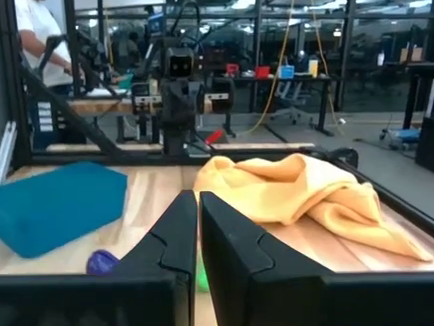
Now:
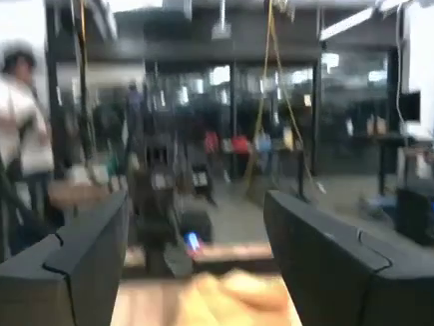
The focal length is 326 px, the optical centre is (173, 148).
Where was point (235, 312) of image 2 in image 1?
[248, 181]
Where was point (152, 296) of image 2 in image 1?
[170, 175]
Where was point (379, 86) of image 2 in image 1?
[421, 13]
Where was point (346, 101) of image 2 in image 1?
[381, 31]
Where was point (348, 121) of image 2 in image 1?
[380, 53]
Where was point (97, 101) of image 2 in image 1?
[114, 28]
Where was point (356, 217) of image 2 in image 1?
[377, 150]
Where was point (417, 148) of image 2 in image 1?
out of view
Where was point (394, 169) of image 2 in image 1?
[425, 104]
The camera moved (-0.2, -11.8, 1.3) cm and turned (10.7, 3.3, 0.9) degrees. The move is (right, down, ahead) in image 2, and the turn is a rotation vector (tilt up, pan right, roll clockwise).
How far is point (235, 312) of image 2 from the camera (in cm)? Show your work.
Same point in image 1: (248, 181)
Lens distortion: small
With the camera's turn undone = (248, 181) rotated by (-10.7, -3.3, -0.9) degrees = (232, 243)
Parallax in y = 243 - 312 = -69 px
Pixels from centre = 243 - 148 = 95 px
Depth = (focal length * move down - pixels from centre * move ahead) / parallax = (326 * (-11.8) - 95 * 1.3) / (-69) = (-3846.8 - 123.5) / (-69) = -3970.3 / (-69) = 57.5 cm
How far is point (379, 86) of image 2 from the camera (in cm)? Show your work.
Same point in image 1: (421, 13)
Lens distortion: small
With the camera's turn undone = (421, 13) rotated by (-10.7, -3.3, -0.9) degrees = (379, 80)
Parallax in y = 80 - 86 = -6 px, too small to triangulate
Depth ~ 465.5 cm
